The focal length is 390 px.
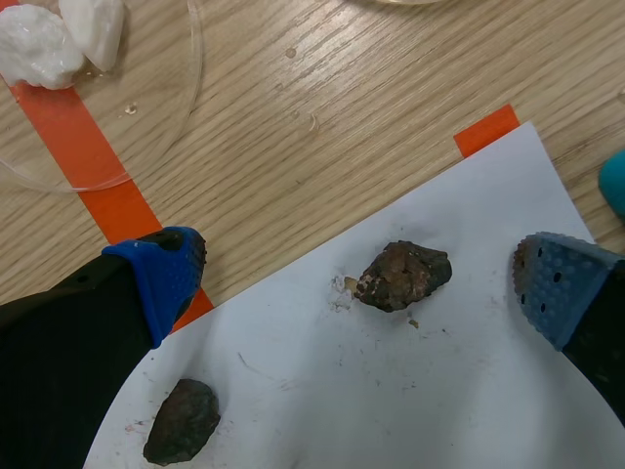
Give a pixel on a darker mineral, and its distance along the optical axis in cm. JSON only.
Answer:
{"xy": [183, 421], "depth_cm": 12.2}

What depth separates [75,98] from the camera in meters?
0.13

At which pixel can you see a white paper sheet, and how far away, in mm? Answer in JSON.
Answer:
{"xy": [469, 392], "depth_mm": 128}

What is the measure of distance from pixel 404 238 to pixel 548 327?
0.05 m

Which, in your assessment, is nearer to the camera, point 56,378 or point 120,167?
point 56,378

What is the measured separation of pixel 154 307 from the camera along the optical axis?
0.09m

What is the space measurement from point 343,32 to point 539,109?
6.5cm

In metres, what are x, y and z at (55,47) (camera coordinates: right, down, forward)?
(-0.079, -0.059, 0.115)

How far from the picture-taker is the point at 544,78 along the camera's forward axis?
116 millimetres

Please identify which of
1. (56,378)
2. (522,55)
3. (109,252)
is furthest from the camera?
(522,55)

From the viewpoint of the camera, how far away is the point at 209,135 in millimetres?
126

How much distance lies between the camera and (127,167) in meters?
0.13

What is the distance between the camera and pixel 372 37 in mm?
119

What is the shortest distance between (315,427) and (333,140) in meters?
0.10

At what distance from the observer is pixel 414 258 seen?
0.11 meters

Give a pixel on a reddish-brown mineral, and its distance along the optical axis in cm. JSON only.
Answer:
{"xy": [402, 277], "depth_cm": 10.8}

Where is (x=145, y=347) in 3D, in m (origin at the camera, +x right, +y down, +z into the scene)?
(-0.042, 0.026, 0.093)

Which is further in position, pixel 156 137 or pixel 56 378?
pixel 156 137

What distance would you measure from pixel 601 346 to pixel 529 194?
55 millimetres

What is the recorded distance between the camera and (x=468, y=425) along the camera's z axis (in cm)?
12.9
